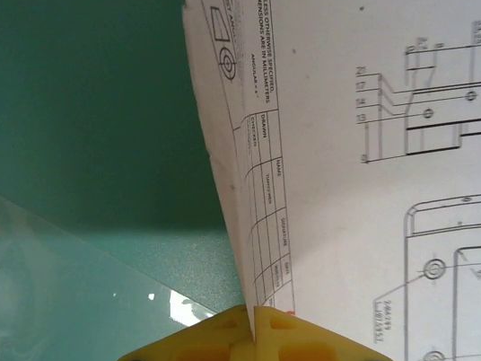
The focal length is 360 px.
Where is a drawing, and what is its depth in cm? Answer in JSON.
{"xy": [474, 89], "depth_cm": 11.1}
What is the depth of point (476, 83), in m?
0.11
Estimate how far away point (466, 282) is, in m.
0.13
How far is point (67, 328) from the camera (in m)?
0.13
